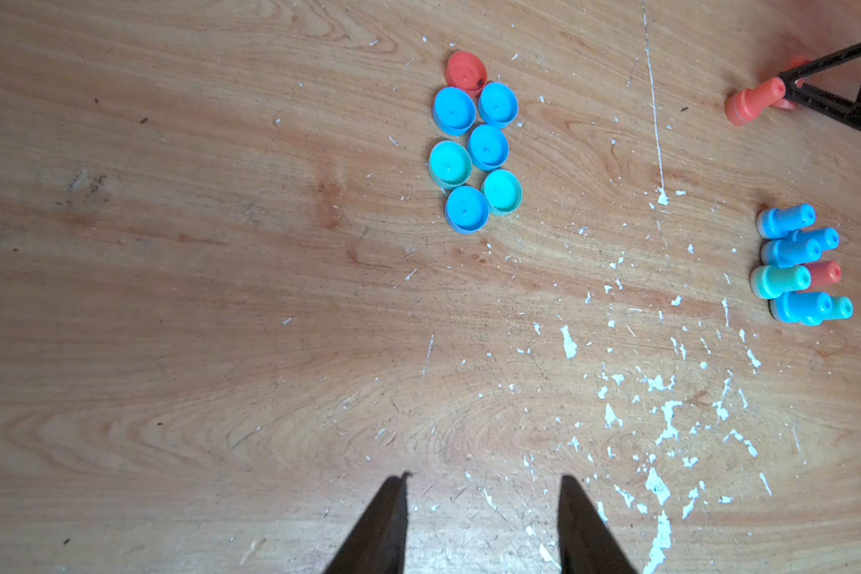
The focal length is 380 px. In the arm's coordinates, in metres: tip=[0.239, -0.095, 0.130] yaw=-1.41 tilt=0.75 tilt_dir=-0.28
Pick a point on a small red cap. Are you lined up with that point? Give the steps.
Small red cap: at (466, 71)
Where the gripper would land, going straight down: (396, 424)
Offset right in the picture ≈ 0.036 m
Offset up in the picture ≈ 0.204 m
Picture right, in the arm's axes = (cos(yaw), sin(yaw)) = (cos(-1.41), sin(-1.41)) = (0.160, -0.987)
Picture up, in the arm's axes = (-sin(yaw), cos(yaw)) = (0.987, 0.160)
Move = offset right × picture right + offset up × picture up = 0.036 × (0.160, -0.987) + 0.204 × (0.987, 0.160) = (0.207, -0.003) m
Goal = tip + move = (0.239, -0.095) + (0.207, -0.003) = (0.446, -0.098) m
Distance to move = √(0.207² + (-0.003)²) = 0.207 m
Lined up (within 0.02 m)? 0.207 ≥ 0.02, so no
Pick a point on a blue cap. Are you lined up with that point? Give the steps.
Blue cap: at (496, 99)
Where the gripper would land, going straight down: (396, 424)
Offset right in the picture ≈ 0.056 m
Offset up in the picture ≈ 0.190 m
Picture right, in the arm's axes = (cos(yaw), sin(yaw)) = (cos(-1.41), sin(-1.41)) = (0.160, -0.987)
Picture up, in the arm's axes = (-sin(yaw), cos(yaw)) = (0.987, 0.160)
Move = offset right × picture right + offset up × picture up = 0.056 × (0.160, -0.987) + 0.190 × (0.987, 0.160) = (0.196, -0.025) m
Goal = tip + move = (0.239, -0.095) + (0.196, -0.025) = (0.435, -0.120) m
Distance to move = √(0.196² + (-0.025)²) = 0.198 m
Lined up (within 0.02 m)? 0.198 ≥ 0.02, so no
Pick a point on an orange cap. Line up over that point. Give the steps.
Orange cap: at (750, 101)
Where the gripper would land, going straight down: (396, 424)
Offset right in the picture ≈ 0.287 m
Offset up in the picture ≈ 0.235 m
Picture right, in the arm's axes = (cos(yaw), sin(yaw)) = (cos(-1.41), sin(-1.41)) = (0.160, -0.987)
Picture up, in the arm's axes = (-sin(yaw), cos(yaw)) = (0.987, 0.160)
Move = offset right × picture right + offset up × picture up = 0.287 × (0.160, -0.987) + 0.235 × (0.987, 0.160) = (0.278, -0.246) m
Goal = tip + move = (0.239, -0.095) + (0.278, -0.246) = (0.517, -0.341) m
Distance to move = √(0.278² + (-0.246)²) = 0.371 m
Lined up before the move (within 0.02 m)? 0.371 ≥ 0.02, so no
